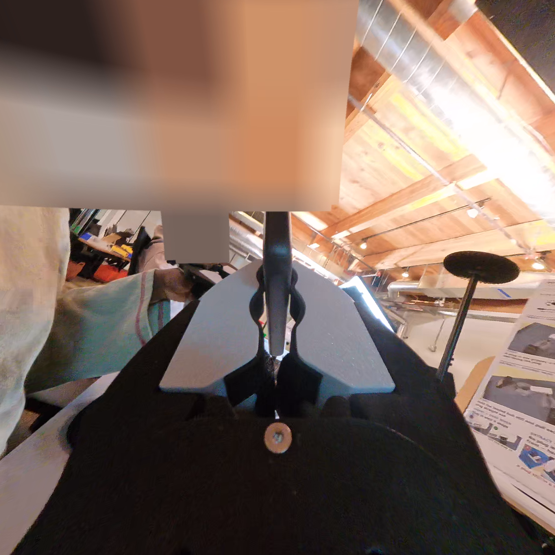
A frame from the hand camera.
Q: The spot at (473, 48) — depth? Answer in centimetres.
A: Approximately 178.7 cm.
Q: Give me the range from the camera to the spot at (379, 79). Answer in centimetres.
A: Approximately 209.5 cm.
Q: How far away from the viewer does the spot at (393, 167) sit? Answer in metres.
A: It's roughly 3.070 m from the lens.
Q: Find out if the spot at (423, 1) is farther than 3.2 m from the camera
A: No.
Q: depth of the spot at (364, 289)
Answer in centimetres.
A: The camera is 94.2 cm from the spot at (364, 289).
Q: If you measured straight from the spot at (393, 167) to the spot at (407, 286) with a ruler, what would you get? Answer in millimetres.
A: Roughly 2254 mm.
